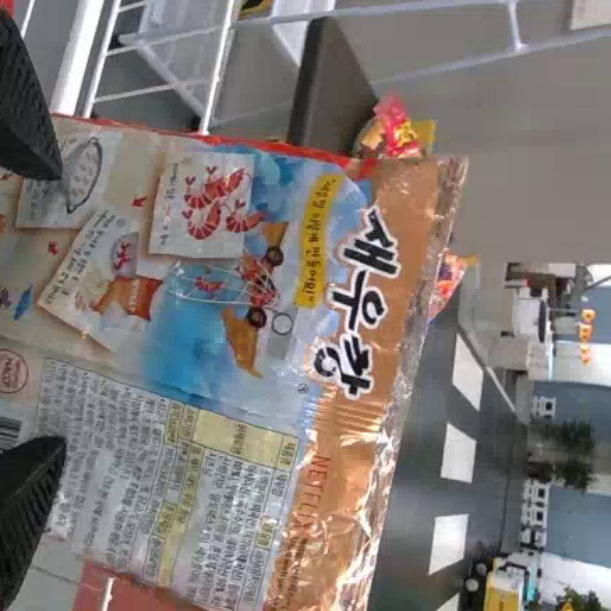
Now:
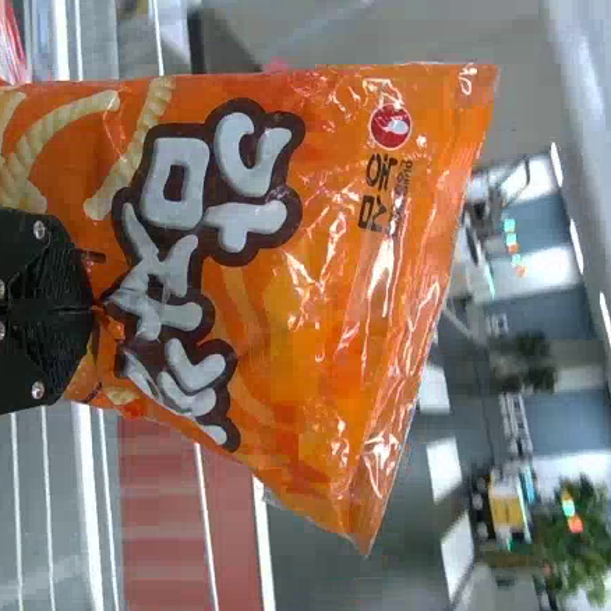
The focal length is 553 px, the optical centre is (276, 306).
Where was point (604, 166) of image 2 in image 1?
out of view
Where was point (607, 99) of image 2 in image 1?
out of view
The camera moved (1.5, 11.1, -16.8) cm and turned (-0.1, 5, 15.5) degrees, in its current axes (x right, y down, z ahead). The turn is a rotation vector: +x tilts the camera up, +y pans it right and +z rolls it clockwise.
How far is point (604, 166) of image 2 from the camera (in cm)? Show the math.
Match in image 1: out of view, so can't triangulate
Estimated depth ≈ 25.7 cm
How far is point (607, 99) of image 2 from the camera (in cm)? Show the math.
Match in image 1: out of view, so can't triangulate
Estimated depth ≈ 25.9 cm
